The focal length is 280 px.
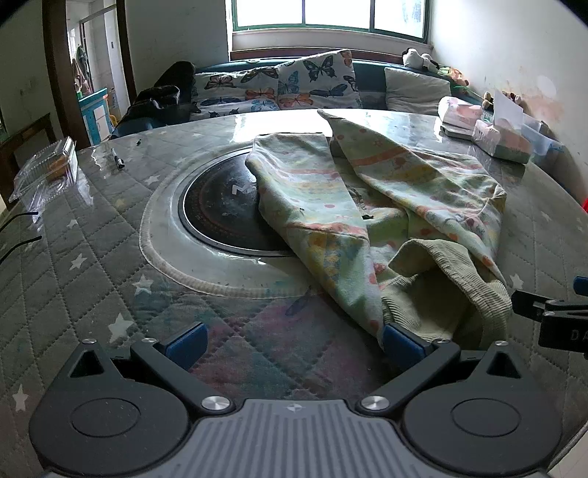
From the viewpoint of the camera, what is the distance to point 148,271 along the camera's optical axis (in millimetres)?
207

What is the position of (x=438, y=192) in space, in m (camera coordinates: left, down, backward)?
(-0.164, -0.075, -0.270)

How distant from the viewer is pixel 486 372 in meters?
0.063

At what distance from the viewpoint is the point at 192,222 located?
0.257m

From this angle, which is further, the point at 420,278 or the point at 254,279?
the point at 254,279

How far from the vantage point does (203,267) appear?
211mm

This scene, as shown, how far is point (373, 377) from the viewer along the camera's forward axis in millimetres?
144

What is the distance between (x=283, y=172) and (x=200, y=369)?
224mm

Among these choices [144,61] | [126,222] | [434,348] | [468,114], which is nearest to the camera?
[434,348]

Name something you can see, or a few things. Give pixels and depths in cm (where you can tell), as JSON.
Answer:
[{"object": "round quilted table", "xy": [92, 239], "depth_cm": 24.0}, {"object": "pale green patterned garment", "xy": [353, 206], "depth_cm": 24.1}, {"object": "black hob", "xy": [224, 210], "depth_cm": 27.0}, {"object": "clear plastic box", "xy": [48, 169]}, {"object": "pen", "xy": [118, 161], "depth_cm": 36.9}]

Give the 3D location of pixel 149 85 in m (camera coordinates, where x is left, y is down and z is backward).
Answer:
(1.098, -1.324, -1.539)

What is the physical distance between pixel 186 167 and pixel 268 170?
156mm

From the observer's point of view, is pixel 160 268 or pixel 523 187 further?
pixel 523 187

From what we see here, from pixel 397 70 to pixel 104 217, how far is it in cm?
215.3

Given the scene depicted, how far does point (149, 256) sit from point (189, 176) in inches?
6.03

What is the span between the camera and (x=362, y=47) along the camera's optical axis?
79.05 inches

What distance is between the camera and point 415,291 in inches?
6.62

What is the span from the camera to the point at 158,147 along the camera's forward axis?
0.418m
